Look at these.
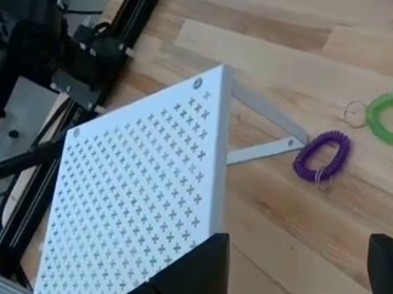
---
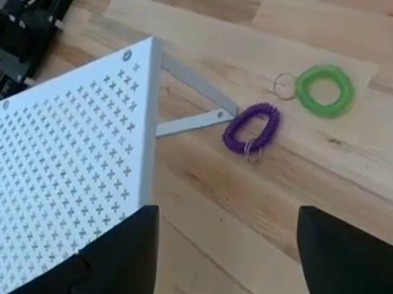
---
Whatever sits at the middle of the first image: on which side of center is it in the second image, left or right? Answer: Left.
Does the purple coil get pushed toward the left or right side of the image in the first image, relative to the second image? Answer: Right.
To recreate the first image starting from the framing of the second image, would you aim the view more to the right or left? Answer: Left.
